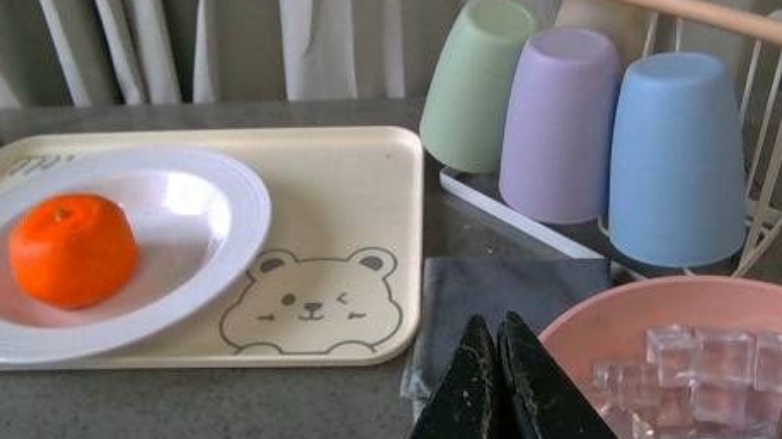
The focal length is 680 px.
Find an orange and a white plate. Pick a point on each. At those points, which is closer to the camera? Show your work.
Orange: at (74, 250), depth ~ 40.6 cm
White plate: at (195, 206), depth ~ 51.4 cm
Depths: 40.6 < 51.4
Answer: orange
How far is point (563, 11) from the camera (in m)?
0.50
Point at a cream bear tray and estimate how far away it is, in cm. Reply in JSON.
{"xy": [343, 242], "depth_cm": 48.8}
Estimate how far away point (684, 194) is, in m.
0.36
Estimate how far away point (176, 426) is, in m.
0.36
